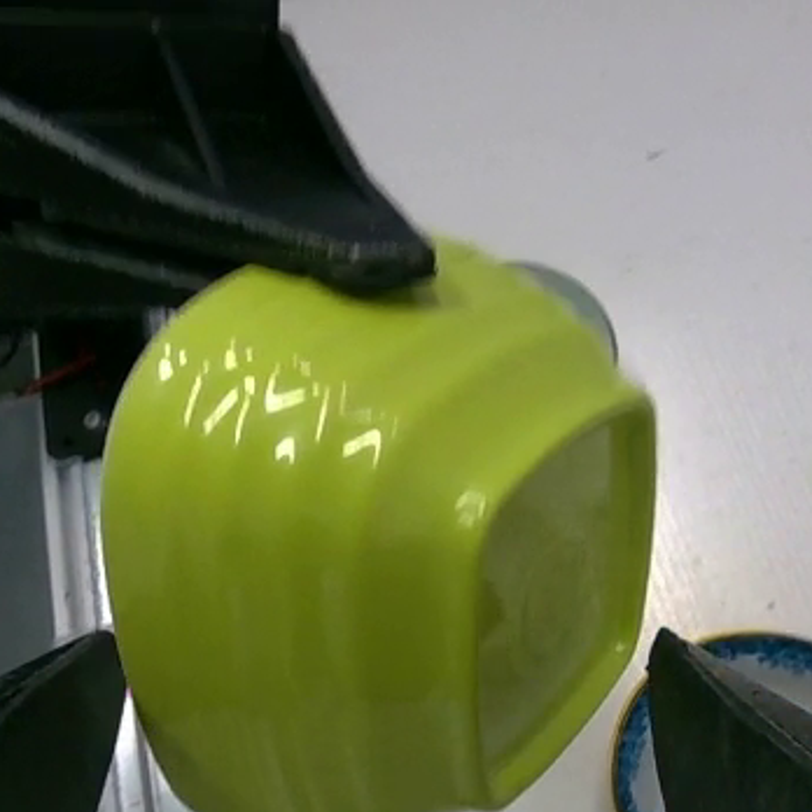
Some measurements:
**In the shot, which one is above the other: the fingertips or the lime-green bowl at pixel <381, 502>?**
The lime-green bowl at pixel <381, 502>.

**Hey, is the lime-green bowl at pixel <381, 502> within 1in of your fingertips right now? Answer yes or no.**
No.

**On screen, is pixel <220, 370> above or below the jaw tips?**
Above.

